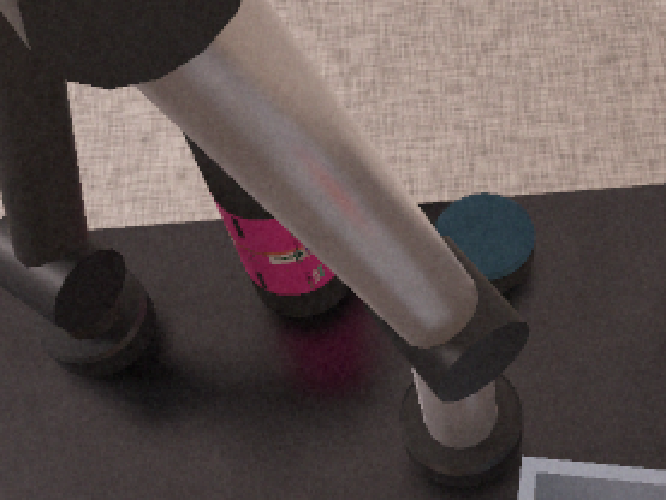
Input: Which one's nearer, the spot at pixel column 623, row 169 or the spot at pixel column 191, row 253?
[A] the spot at pixel column 623, row 169
[B] the spot at pixel column 191, row 253
Output: [B] the spot at pixel column 191, row 253
Input: distance camera the spot at pixel column 18, row 203
[A] 78.3 cm
[B] 54.3 cm
[C] 112.9 cm
[D] 162.9 cm
Output: [A] 78.3 cm
Input: What's the camera depth reading for the spot at pixel column 604, row 58?
[A] 88.2 cm
[B] 43.2 cm
[C] 21.1 cm
[D] 180.3 cm
Output: [D] 180.3 cm
Input: Along the camera's viewing axis, how much farther is the spot at pixel column 186, row 306 than the spot at pixel column 58, row 272?
[A] 23.5 cm
[B] 13.5 cm
Output: [B] 13.5 cm
Input: How far off is the spot at pixel column 652, row 246 from whoever took this picture?
[A] 90.9 cm
[B] 51.8 cm
Output: [A] 90.9 cm
Input: Length of the straight line joining the spot at pixel column 623, row 169 and the spot at pixel column 652, row 246?
[A] 55.5 cm
[B] 81.2 cm
Output: [B] 81.2 cm
